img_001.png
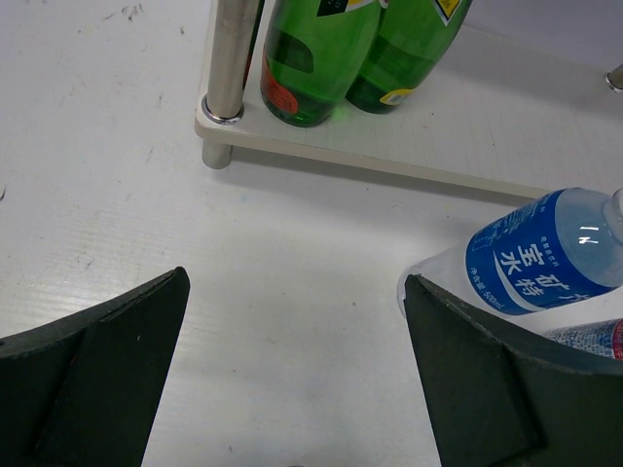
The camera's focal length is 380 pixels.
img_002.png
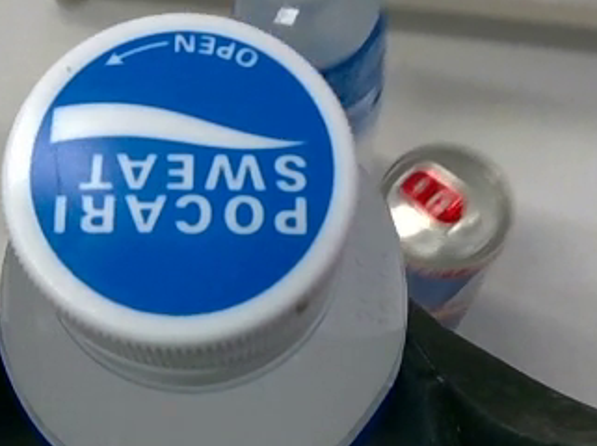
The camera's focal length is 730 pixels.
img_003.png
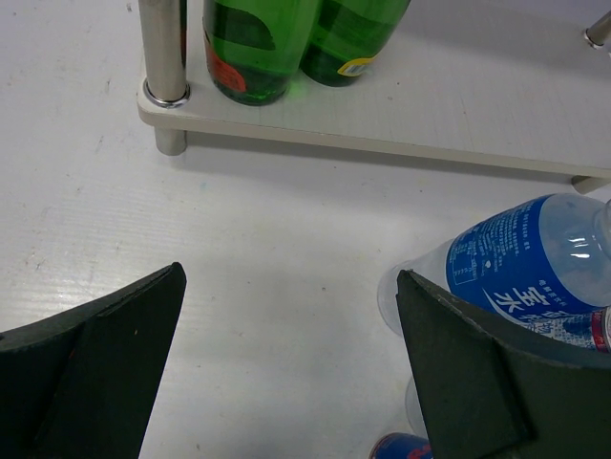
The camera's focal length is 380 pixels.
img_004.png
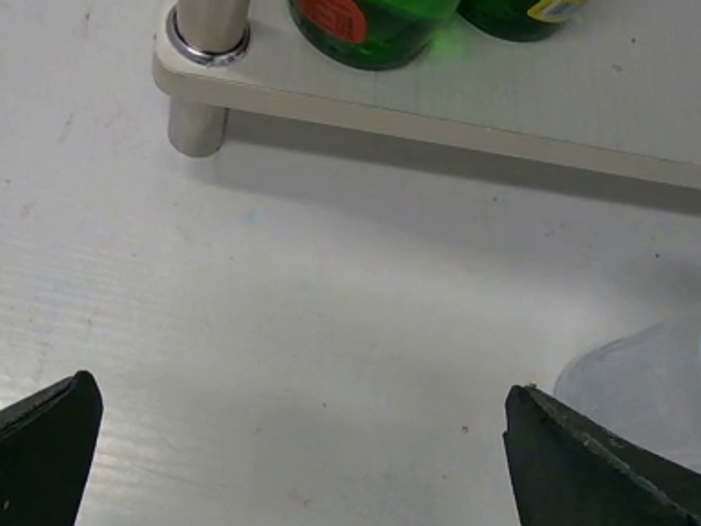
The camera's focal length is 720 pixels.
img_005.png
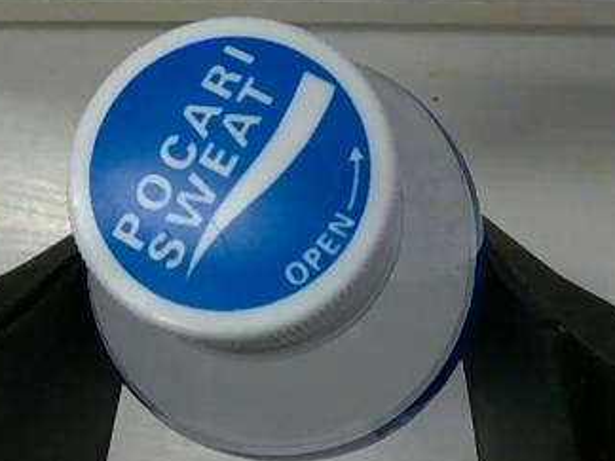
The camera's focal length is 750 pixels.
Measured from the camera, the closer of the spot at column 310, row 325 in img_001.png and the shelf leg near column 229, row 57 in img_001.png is the shelf leg near column 229, row 57 in img_001.png.
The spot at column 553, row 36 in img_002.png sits 45.7cm from the camera.
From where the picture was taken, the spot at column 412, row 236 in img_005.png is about 10.9cm away.
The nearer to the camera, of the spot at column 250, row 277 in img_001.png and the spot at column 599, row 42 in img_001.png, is the spot at column 250, row 277 in img_001.png.
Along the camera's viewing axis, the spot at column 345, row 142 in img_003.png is 29.1cm out.
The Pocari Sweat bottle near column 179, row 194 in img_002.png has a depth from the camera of 7.3cm.
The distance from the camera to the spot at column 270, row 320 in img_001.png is 29.9cm.
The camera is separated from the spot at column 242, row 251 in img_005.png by 8.1cm.
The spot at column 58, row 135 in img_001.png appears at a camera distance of 30.2cm.
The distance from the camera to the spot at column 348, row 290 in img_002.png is 10.2cm.
